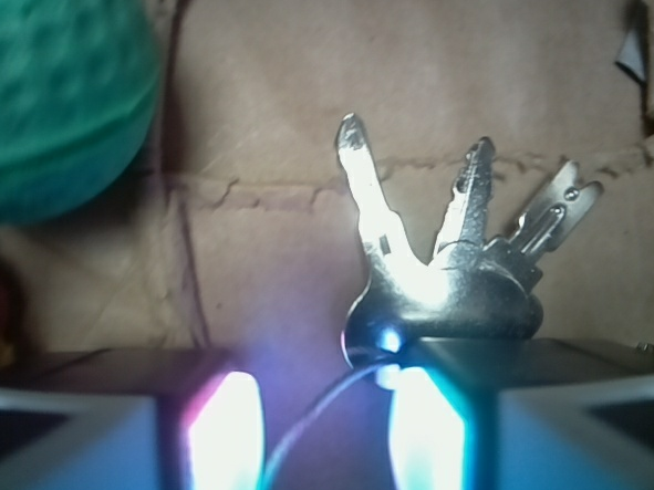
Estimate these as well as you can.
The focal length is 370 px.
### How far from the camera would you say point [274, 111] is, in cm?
about 6.5 cm

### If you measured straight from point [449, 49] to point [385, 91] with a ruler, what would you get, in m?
about 0.016 m

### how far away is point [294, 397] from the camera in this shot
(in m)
about 0.066 m

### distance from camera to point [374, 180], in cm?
about 6.7 cm

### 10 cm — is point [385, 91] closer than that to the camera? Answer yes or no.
yes

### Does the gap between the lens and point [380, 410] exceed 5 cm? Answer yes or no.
yes

